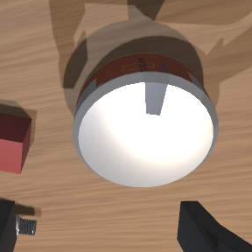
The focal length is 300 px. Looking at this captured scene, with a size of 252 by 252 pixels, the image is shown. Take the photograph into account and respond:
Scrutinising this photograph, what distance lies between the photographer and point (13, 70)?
0.187 meters

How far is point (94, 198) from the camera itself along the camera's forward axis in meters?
0.260

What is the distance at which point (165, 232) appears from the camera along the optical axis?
288 millimetres

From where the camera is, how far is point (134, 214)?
0.272 m

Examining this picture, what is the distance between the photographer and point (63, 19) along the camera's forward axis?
6.74 inches

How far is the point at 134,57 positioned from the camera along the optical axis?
176 millimetres

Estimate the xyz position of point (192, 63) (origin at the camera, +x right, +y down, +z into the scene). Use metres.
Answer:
(0.039, -0.038, 0.193)

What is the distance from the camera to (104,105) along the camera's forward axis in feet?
0.544

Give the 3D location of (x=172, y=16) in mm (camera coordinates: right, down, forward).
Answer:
(25, -62, 175)

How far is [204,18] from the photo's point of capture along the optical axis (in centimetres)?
17.7

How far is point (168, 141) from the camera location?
0.597 ft
